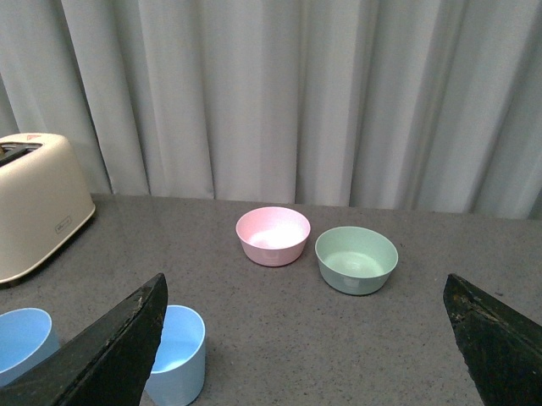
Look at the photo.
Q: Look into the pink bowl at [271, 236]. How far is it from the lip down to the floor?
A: approx. 1.6 inches
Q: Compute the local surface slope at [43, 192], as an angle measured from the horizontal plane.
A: approx. 87°
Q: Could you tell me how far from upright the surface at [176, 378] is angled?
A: approx. 4°
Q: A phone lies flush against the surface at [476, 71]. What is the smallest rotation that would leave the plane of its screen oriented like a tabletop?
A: approx. 90°
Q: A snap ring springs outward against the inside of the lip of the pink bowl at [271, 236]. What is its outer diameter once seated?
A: approx. 4.4 inches
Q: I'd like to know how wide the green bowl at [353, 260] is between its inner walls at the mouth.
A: approx. 4.4 inches
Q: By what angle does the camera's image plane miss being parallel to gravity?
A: approx. 29°
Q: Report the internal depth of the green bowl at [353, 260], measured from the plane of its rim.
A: approx. 1.7 inches
